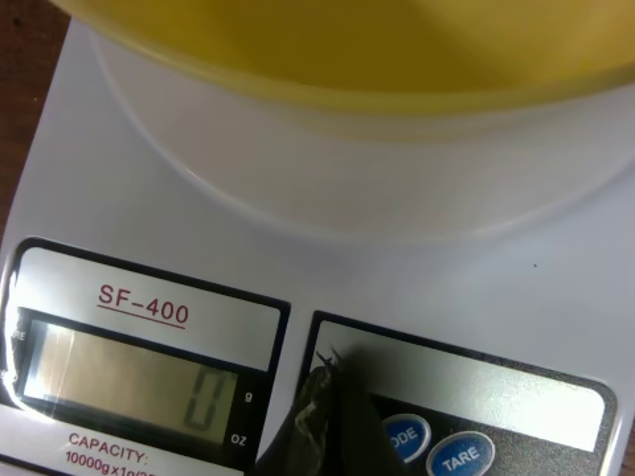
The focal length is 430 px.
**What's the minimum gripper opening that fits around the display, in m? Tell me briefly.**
roughly 0.017 m

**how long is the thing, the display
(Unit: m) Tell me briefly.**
0.051 m end to end.

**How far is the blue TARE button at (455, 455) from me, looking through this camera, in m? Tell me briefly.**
0.095 m, roughly.

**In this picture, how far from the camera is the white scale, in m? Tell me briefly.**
Close to 0.101 m.

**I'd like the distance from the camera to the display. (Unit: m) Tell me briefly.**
The camera is 0.102 m from the display.

